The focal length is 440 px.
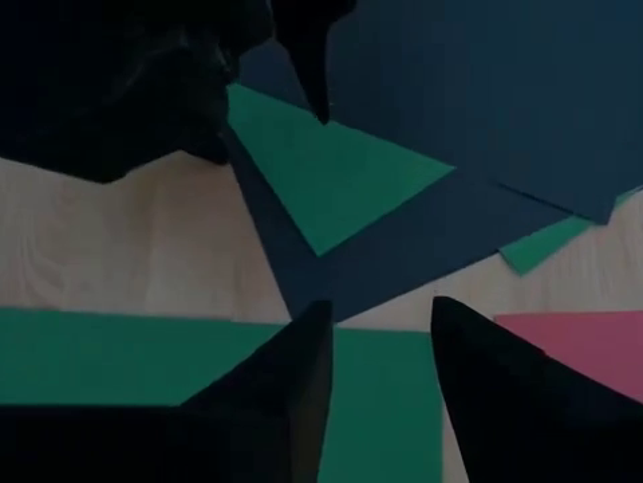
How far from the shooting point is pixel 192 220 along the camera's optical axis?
22.1 centimetres

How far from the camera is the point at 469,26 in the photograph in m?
0.235

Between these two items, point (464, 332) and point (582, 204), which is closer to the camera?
point (464, 332)

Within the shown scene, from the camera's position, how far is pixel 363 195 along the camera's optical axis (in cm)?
21.6

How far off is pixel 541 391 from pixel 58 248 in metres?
0.233

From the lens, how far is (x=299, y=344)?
0.253 ft

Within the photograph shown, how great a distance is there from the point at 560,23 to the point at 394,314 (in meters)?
0.183

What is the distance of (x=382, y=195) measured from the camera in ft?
0.706

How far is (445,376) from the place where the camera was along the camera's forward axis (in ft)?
0.299

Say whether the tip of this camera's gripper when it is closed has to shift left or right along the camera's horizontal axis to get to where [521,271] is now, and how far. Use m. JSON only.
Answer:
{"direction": "right", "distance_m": 0.080}

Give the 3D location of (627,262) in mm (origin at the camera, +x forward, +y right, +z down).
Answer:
(197, 144, 10)

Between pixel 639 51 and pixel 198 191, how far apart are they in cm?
24.4

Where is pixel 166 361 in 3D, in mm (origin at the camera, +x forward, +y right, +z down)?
(203, -72, 56)

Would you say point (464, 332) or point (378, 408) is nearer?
point (464, 332)

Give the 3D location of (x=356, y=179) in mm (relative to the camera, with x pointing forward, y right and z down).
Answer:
(218, 18, -31)

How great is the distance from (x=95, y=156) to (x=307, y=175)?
0.405 ft

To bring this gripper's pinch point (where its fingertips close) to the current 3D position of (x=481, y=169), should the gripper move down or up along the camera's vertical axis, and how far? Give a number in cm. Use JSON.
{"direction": "up", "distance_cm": 5.5}

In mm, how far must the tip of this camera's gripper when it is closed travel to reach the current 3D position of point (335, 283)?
98

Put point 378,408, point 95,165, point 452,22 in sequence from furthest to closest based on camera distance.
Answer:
point 452,22 > point 378,408 > point 95,165

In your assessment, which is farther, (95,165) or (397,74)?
(397,74)

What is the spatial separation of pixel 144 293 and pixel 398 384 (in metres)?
0.128

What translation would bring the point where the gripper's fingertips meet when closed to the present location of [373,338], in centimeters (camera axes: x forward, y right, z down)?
(8.9, 0.9, 2.5)

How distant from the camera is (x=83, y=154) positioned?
107mm

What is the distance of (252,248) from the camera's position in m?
0.214

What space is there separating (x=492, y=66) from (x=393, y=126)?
0.064m

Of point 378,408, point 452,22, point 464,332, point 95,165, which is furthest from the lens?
point 452,22

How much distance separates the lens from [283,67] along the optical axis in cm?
23.8
